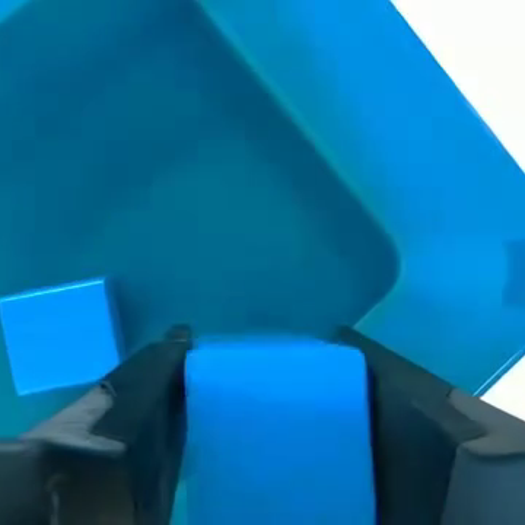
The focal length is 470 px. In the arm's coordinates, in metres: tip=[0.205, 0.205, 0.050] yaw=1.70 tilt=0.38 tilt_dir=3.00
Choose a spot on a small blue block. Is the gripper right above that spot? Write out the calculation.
Small blue block: at (57, 320)
Going straight down, the gripper lands at: (268, 349)
Error right in the image ≈ -0.055 m
Error up in the image ≈ 0.005 m
Image right, in the arm's axes = (cos(yaw), sin(yaw)) = (cos(1.70), sin(1.70)) = (-0.129, 0.992)
Image up, in the arm's axes = (-sin(yaw), cos(yaw)) = (-0.992, -0.129)
Move = error right × image right + error up × image up = -0.055 × (-0.129, 0.992) + 0.005 × (-0.992, -0.129) = (0.002, -0.055) m
Target = tip + move = (0.205, 0.205) + (0.002, -0.055) = (0.207, 0.150) m
Distance to move = √(0.002² + (-0.055)²) = 0.055 m
Lined up (within 0.02 m)? 0.055 ≥ 0.02, so no
